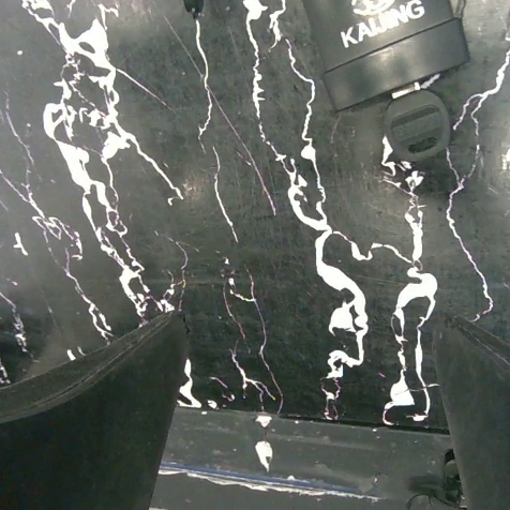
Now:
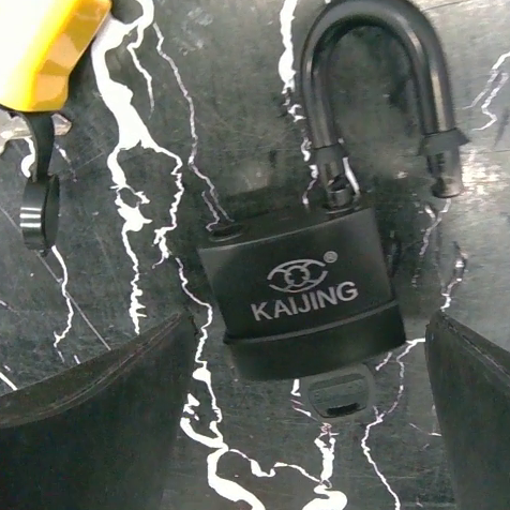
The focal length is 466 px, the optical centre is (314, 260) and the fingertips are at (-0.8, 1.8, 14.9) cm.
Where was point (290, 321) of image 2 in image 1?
[371, 43]
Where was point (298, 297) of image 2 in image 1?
[376, 17]
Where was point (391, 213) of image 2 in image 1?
out of view
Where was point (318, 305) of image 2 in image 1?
[392, 24]
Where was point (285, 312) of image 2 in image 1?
[367, 35]
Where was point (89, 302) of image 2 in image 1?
[223, 92]
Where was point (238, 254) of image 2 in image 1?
out of view
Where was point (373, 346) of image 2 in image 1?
[440, 59]
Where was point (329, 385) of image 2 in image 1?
[408, 120]
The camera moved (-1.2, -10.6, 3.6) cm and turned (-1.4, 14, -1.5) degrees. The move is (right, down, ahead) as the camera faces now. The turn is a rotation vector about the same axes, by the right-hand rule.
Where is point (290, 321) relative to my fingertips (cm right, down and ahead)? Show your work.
Match in image 1: (371, 43)
Lens distortion: small
Corrected for the turn = (371, 43) rotated by (1.4, -14, 1.5) degrees = (262, 29)
Shift in y = 29 - 321 = -292 px
Pixels from centre = 29 - 260 = -231 px
Depth = (focal length × move down - pixels from centre × move ahead) / shift = (466 × (-10.6) - (-231) × 3.6) / (-292) = (-4939.6 - (-831.6)) / (-292) = -4108 / (-292) = 14.1 cm
Right of the camera = (x - centre x) × depth / focal length = (290 - 314) × 14.1 / 466 = -0.7 cm
Down from the camera = (y - centre y) × depth / focal length = (321 - 260) × 14.1 / 466 = 1.8 cm
Offset = (right, down, depth) - fingertips = (-0.7, 1.8, 14.1) - (-0.8, 1.8, 14.9) = (0.1, 0.0, -0.8) cm
Is that point where the fingertips would close? yes
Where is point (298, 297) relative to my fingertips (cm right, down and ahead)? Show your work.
Match in image 1: (376, 17)
Lens distortion: small
Corrected for the turn = (376, 17) rotated by (1.4, -14, 1.5) degrees = (268, 4)
Shift in y = 4 - 297 = -293 px
Pixels from centre = 4 - 260 = -256 px
Depth = (focal length × move down - pixels from centre × move ahead) / shift = (466 × (-10.6) - (-256) × 3.6) / (-293) = (-4939.6 - (-921.6)) / (-293) = -4018 / (-293) = 13.7 cm
Right of the camera = (x - centre x) × depth / focal length = (298 - 314) × 13.7 / 466 = -0.5 cm
Down from the camera = (y - centre y) × depth / focal length = (297 - 260) × 13.7 / 466 = 1.1 cm
Offset = (right, down, depth) - fingertips = (-0.5, 1.1, 13.7) - (-0.8, 1.8, 14.9) = (0.3, -0.7, -1.2) cm
Is that point where the fingertips would close? maybe
